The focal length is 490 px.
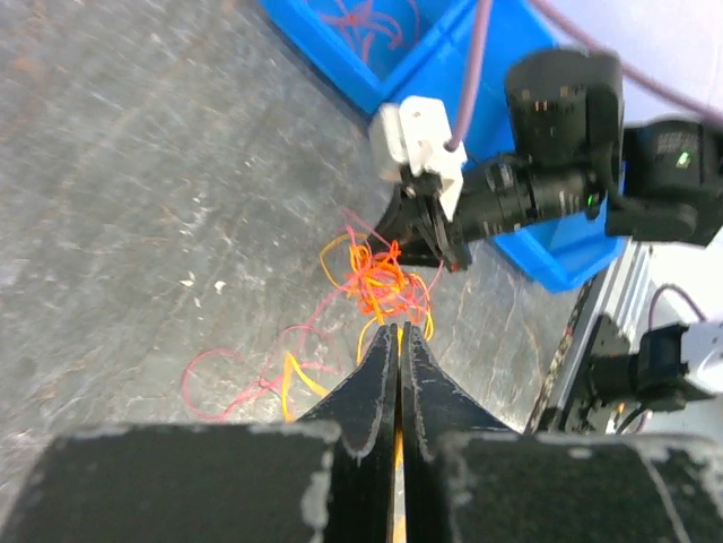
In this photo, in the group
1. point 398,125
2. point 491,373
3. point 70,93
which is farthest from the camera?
point 491,373

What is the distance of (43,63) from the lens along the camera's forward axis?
39.2 cm

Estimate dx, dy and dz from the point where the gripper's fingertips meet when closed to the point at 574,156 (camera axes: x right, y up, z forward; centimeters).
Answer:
(13.1, 9.6, 16.4)

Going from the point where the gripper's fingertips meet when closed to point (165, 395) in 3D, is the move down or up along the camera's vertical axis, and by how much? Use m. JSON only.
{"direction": "down", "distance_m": 0.072}

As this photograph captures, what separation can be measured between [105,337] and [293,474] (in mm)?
379

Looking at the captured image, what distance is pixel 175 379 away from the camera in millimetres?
379

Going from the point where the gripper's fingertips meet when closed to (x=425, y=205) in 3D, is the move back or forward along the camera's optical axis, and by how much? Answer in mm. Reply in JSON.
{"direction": "forward", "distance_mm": 185}

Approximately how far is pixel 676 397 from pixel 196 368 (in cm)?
48.7

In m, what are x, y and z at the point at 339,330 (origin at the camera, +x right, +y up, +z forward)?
(-0.019, -0.055, 0.458)

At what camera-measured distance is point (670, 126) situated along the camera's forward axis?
12.53 inches

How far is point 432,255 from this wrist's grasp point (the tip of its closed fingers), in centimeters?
25.7

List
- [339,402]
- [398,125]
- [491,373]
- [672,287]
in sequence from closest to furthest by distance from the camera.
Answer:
1. [339,402]
2. [398,125]
3. [491,373]
4. [672,287]

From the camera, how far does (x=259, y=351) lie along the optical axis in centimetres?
41.7

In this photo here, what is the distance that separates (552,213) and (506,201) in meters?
0.04

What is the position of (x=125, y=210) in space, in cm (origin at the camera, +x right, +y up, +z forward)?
(-18.1, 4.7, 39.3)

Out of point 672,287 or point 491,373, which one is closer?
point 491,373

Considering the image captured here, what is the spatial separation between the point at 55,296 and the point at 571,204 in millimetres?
369

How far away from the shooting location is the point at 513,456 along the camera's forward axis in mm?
31

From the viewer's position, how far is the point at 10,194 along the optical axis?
1.179 ft

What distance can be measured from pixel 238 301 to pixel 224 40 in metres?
0.26

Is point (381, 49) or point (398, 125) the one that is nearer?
point (398, 125)

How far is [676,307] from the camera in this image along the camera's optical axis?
0.79 meters

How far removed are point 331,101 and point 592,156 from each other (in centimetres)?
30.1

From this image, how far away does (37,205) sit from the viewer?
1.200 feet

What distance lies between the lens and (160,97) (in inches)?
16.98

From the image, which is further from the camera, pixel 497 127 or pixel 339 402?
pixel 497 127

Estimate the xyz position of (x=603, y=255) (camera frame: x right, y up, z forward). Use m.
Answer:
(0.283, 0.019, 0.542)
